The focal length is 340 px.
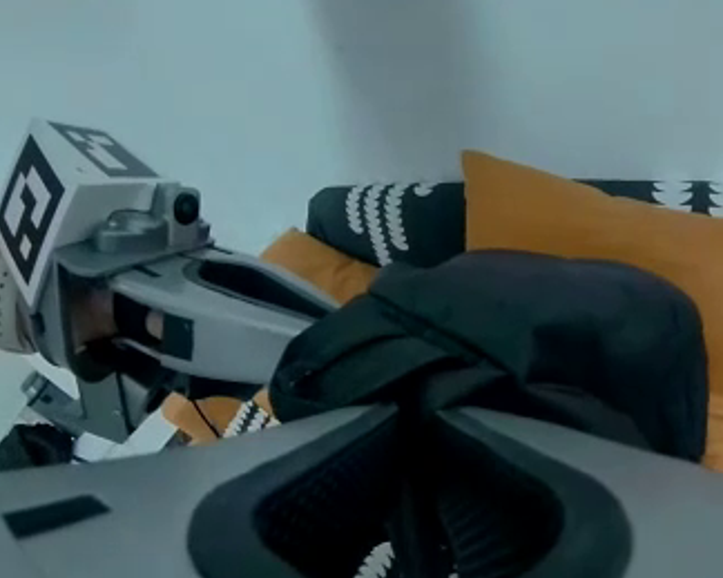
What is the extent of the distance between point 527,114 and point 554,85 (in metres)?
0.051

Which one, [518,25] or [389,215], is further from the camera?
[389,215]

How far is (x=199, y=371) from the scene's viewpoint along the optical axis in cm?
15.2

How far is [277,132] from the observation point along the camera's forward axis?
2.189ft

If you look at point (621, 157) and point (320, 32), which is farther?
point (320, 32)

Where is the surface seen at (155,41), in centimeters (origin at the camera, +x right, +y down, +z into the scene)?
(-60.7, -64.5, 73.0)

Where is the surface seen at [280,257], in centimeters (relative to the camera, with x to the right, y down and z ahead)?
(-17.3, -6.3, 71.8)

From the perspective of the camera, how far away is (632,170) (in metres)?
0.306

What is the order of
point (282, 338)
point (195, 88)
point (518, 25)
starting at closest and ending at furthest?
point (282, 338)
point (518, 25)
point (195, 88)

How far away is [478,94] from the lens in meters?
0.364

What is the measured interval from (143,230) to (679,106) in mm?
472

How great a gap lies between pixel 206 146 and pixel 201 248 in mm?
863

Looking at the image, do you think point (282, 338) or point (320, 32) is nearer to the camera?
point (282, 338)

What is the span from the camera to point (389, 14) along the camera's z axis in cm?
35.4

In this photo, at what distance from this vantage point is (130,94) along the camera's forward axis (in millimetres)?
1022

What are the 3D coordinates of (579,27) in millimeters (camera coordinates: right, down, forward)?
(218, -264, 233)

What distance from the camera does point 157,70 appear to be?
80.4cm

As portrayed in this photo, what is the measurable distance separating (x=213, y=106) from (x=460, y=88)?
2.162 feet

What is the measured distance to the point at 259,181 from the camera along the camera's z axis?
0.836 meters

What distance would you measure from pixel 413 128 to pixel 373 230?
23.4 centimetres

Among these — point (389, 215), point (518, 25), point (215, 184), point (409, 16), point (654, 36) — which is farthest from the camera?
point (215, 184)

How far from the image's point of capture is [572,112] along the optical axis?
307 mm

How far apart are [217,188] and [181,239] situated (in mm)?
944
